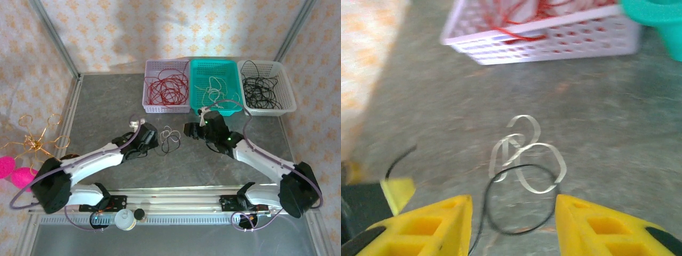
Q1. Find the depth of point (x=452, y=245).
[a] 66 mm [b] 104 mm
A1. [a] 66 mm

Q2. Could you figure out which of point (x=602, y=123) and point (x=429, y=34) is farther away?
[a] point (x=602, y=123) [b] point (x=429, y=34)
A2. [b] point (x=429, y=34)

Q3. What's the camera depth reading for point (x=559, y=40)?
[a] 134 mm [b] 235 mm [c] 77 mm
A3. [b] 235 mm

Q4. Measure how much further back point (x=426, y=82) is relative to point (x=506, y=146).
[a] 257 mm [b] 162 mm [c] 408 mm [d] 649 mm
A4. [b] 162 mm

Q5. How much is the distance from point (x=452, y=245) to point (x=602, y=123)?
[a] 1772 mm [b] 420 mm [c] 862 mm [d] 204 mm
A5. [d] 204 mm

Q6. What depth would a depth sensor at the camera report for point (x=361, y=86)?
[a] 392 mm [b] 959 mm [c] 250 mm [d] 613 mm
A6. [d] 613 mm

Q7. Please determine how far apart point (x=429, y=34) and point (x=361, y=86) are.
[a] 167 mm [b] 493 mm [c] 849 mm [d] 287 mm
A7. [d] 287 mm

